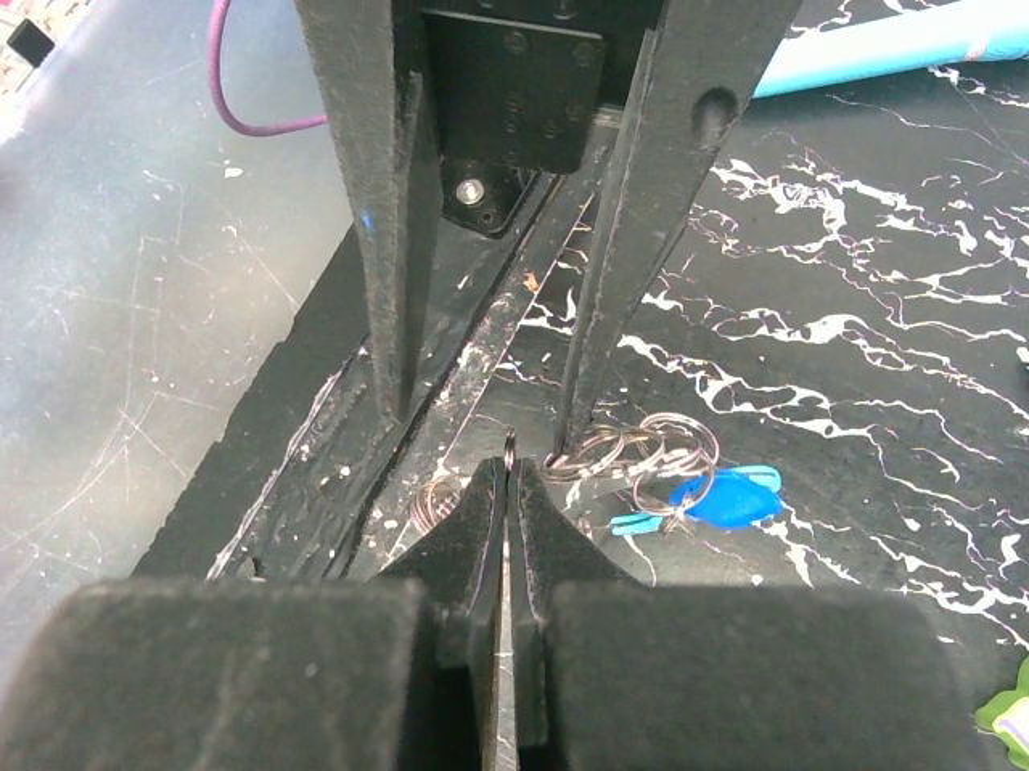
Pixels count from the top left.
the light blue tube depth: 0.39 m
